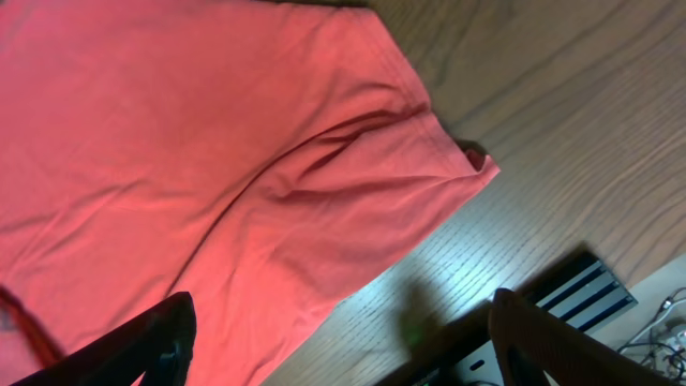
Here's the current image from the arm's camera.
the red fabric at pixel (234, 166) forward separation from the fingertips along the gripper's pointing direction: 24 centimetres
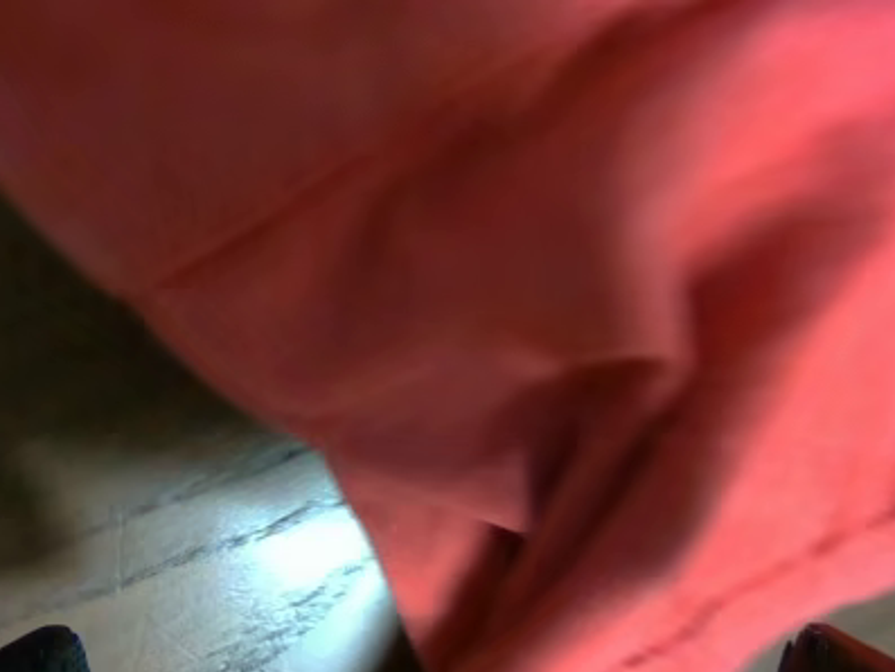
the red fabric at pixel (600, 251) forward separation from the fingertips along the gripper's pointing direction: 3 centimetres
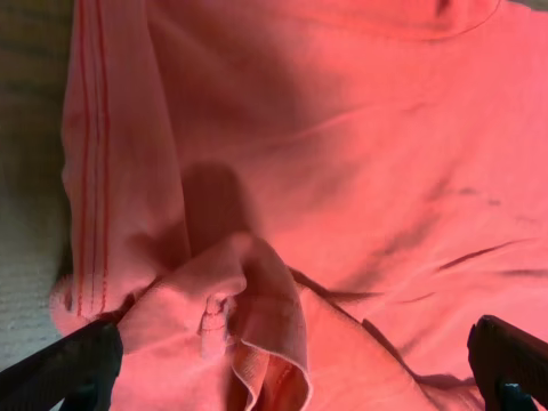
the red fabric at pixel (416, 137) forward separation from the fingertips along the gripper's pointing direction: 14 centimetres
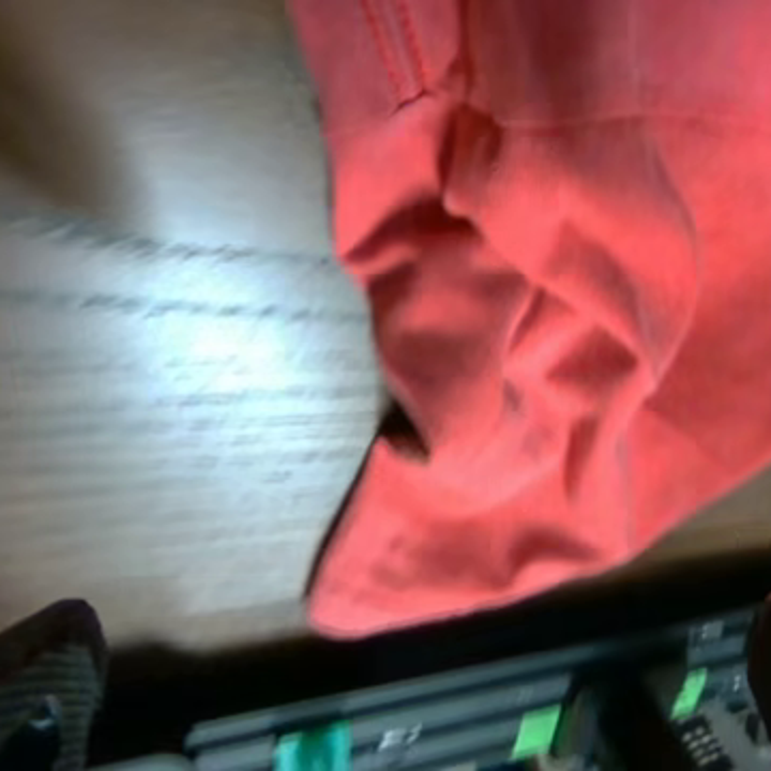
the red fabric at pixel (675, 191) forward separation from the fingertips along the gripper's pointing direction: 10 centimetres
